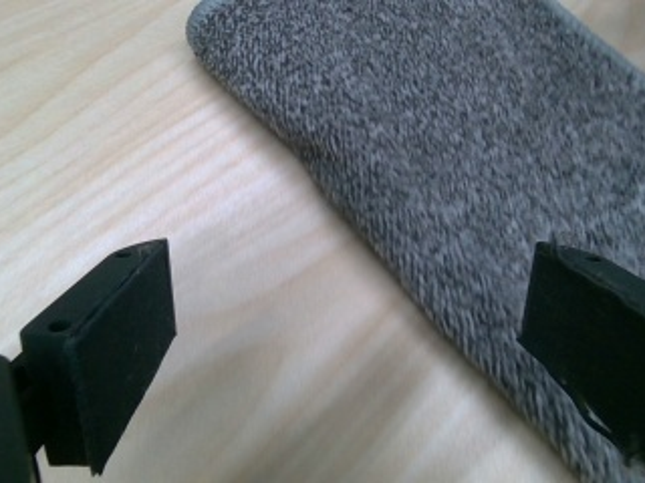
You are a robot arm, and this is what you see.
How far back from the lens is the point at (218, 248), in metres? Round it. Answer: 0.13 metres
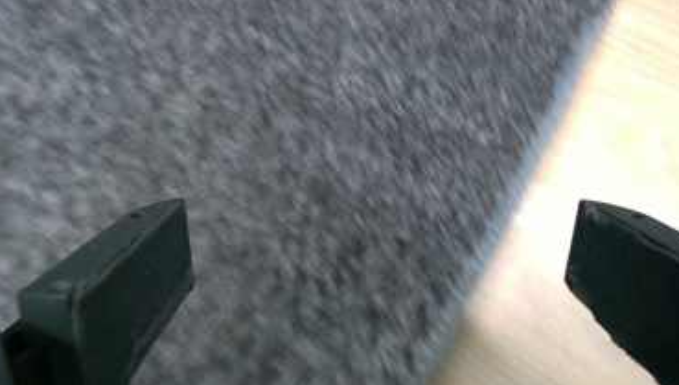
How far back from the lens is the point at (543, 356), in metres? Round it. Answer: 0.11 metres
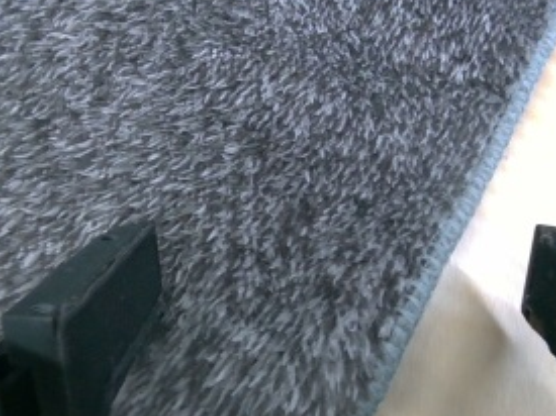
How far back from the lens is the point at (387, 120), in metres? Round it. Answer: 0.11 metres
